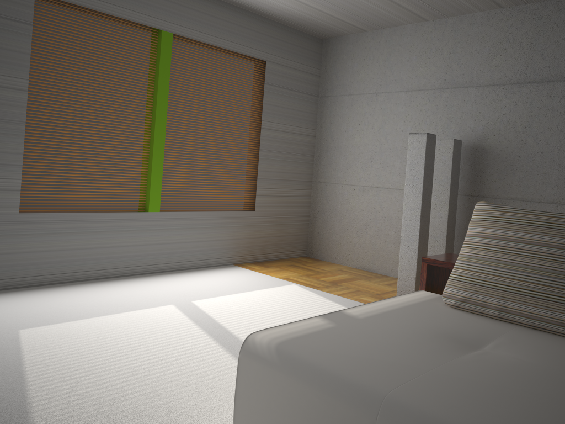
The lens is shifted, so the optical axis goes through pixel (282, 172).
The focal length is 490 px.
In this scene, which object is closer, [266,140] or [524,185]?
[524,185]

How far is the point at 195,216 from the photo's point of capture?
560 centimetres

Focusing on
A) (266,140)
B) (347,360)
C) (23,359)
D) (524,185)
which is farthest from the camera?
(266,140)

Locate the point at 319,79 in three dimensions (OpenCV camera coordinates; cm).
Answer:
(53, -135, 702)

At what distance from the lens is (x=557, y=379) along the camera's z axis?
180cm

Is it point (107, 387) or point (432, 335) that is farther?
point (107, 387)

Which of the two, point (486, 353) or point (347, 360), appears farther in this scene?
point (486, 353)

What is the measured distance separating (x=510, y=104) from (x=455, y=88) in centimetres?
66

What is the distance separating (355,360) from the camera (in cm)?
183

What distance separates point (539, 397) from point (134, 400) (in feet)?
6.06

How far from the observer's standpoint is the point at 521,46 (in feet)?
16.8

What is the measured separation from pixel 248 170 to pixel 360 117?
164 centimetres

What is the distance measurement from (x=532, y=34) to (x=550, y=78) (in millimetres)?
516

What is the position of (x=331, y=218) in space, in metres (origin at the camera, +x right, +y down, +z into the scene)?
(0.68, 0.63, 6.76)

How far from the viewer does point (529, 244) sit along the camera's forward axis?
257cm

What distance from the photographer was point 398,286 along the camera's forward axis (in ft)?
16.1

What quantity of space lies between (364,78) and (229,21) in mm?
1940

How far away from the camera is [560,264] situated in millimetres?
2432

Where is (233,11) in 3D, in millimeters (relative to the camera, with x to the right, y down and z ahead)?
(-584, -1926, 5835)

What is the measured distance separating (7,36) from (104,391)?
3.11 meters

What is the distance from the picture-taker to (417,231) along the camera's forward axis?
4.80 meters

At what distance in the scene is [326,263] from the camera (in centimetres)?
662

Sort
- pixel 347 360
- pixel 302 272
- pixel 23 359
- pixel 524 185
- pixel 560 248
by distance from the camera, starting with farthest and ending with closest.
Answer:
pixel 302 272
pixel 524 185
pixel 23 359
pixel 560 248
pixel 347 360
